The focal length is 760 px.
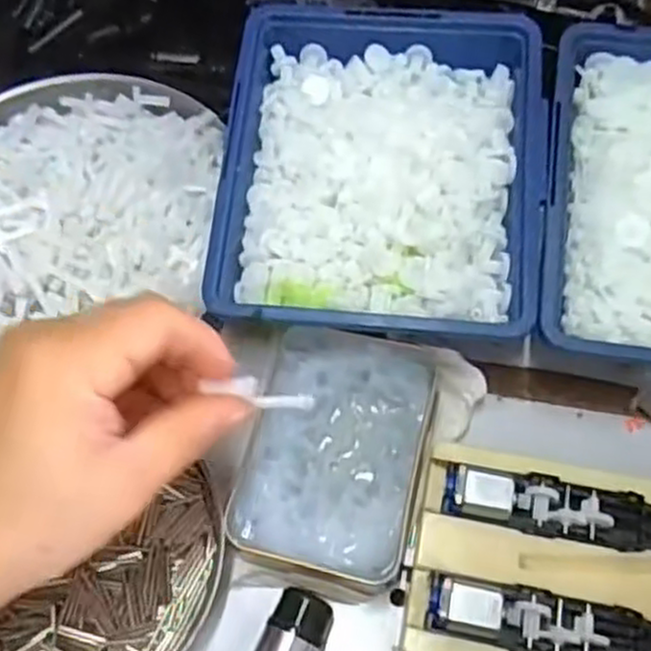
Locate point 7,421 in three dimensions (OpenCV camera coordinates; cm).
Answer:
(-8.9, 2.7, 21.4)

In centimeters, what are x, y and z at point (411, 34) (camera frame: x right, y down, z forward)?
(4.3, -14.6, 37.6)

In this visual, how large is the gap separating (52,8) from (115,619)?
0.336 meters

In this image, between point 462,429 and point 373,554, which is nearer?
point 373,554

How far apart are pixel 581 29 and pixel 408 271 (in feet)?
0.476

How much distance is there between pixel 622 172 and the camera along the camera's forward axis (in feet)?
1.132

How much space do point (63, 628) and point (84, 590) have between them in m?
0.016

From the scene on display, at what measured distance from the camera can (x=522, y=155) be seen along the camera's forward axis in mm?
346

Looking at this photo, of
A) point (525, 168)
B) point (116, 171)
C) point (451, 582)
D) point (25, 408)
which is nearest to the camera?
point (25, 408)

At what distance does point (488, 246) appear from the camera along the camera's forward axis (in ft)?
1.124

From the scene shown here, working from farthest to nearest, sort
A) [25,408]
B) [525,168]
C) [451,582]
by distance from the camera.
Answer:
[525,168]
[451,582]
[25,408]

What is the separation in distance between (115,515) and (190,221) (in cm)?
17.0

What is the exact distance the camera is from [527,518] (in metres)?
0.312

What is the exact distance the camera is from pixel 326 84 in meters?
0.376

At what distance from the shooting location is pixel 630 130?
0.347 meters

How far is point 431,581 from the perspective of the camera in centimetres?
30.2

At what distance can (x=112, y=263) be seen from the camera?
37.6 cm

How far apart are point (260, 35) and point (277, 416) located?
18.8cm

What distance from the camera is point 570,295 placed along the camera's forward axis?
13.05 inches

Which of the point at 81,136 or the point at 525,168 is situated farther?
the point at 81,136

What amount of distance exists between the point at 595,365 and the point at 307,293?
145mm

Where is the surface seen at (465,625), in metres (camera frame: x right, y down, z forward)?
(0.053, 0.115, 0.290)

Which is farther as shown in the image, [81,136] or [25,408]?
[81,136]
